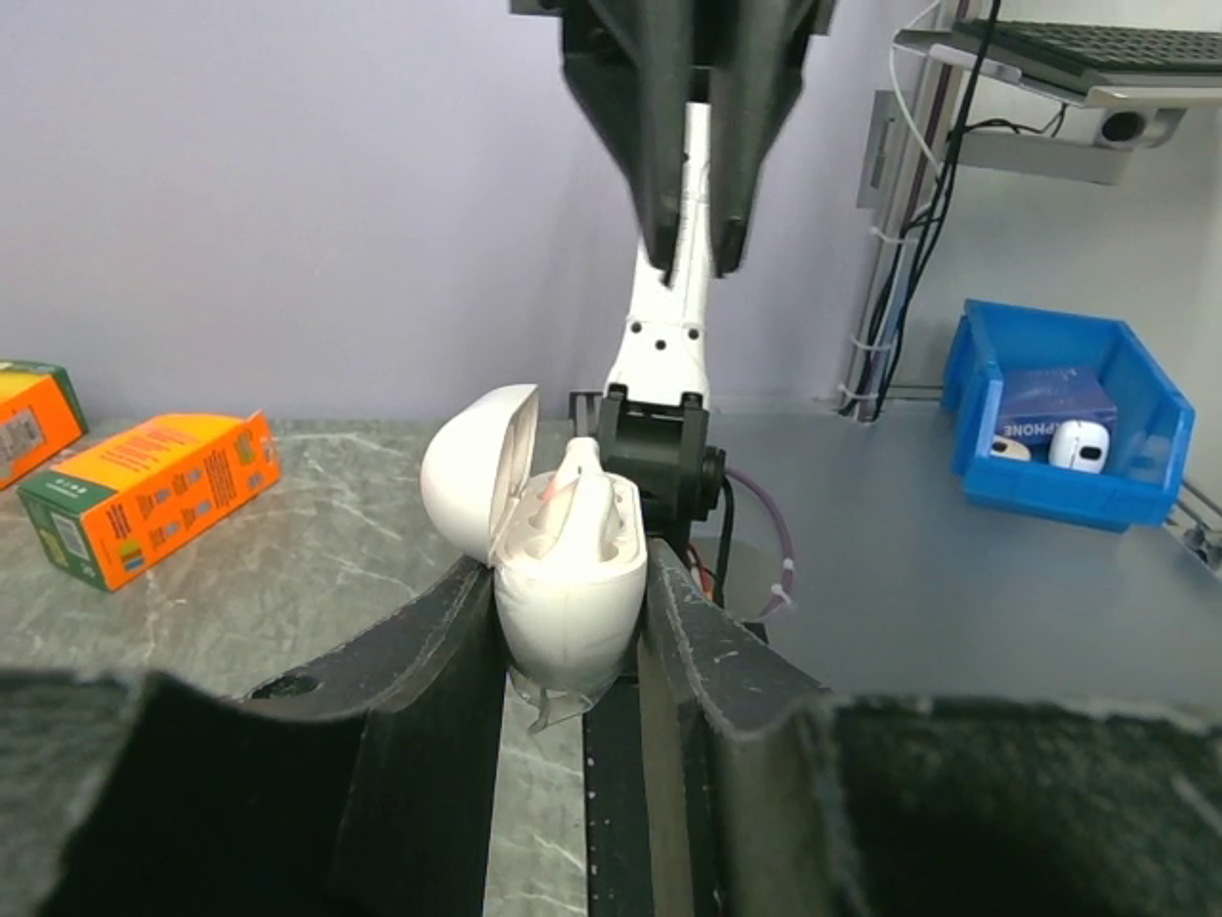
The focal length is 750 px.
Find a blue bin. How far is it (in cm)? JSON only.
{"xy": [1075, 335], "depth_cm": 74.7}
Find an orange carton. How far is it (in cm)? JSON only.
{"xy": [117, 507], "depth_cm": 50.8}
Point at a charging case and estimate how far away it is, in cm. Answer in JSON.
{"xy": [558, 533], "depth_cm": 11.6}
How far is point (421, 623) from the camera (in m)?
0.097
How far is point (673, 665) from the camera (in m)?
0.085
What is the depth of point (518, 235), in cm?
70.2
